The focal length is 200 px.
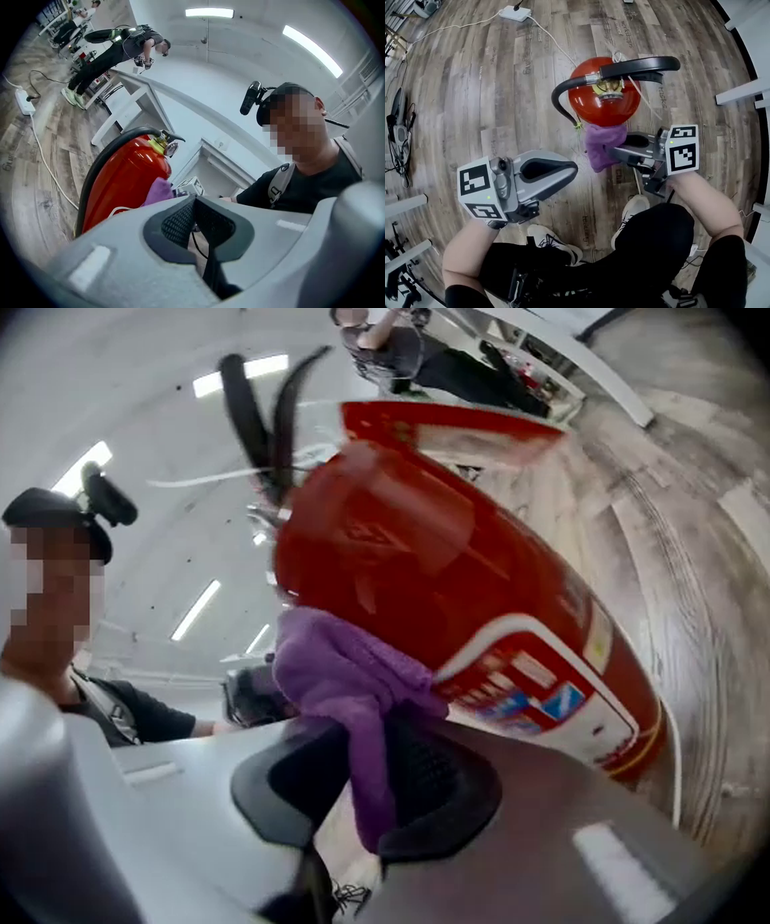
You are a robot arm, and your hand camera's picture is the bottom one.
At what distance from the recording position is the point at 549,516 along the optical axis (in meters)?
0.562

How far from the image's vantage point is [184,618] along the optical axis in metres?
2.274

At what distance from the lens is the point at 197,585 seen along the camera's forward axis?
2.988 meters

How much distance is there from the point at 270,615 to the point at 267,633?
1.879ft

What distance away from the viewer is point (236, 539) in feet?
10.869

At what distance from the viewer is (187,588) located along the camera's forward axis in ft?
9.166

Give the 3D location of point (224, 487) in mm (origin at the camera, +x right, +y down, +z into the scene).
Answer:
(-2565, -2067, 2362)

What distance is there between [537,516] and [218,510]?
4122 mm

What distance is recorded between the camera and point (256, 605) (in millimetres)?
5362

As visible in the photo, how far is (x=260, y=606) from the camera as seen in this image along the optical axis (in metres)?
5.362

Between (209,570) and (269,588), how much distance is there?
231.7 centimetres

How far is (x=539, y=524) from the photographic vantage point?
0.616 meters

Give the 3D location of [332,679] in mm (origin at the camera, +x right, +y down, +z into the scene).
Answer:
(-27, 33, 100)

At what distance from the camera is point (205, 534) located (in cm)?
257.7

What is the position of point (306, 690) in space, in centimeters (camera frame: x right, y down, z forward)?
(-4.1, 3.9, 9.9)
